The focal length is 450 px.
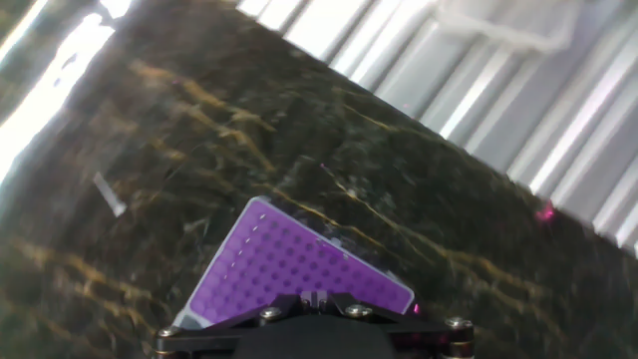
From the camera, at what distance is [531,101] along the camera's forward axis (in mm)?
341

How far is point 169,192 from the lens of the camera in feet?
1.067

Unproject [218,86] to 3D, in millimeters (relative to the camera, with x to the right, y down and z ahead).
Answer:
(-75, -64, 326)

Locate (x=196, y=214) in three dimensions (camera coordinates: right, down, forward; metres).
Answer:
(-0.091, 0.029, 0.326)

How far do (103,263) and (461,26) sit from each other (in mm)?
313

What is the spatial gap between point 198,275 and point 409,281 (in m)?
0.154

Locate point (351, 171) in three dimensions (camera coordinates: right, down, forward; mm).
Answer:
(22, -3, 332)

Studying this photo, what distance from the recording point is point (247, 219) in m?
0.284

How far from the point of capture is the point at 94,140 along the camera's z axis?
12.67 inches

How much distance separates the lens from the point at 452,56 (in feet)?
1.107

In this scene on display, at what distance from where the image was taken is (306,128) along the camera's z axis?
12.99 inches

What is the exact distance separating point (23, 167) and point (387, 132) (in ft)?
0.856

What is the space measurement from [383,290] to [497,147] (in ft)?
0.466

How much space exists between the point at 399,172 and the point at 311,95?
0.086 metres

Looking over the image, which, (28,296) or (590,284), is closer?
(28,296)

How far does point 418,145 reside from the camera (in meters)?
0.334

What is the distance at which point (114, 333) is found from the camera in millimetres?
325

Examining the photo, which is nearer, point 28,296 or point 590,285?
point 28,296

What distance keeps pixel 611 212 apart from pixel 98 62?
1.296 ft

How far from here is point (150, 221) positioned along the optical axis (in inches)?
12.79
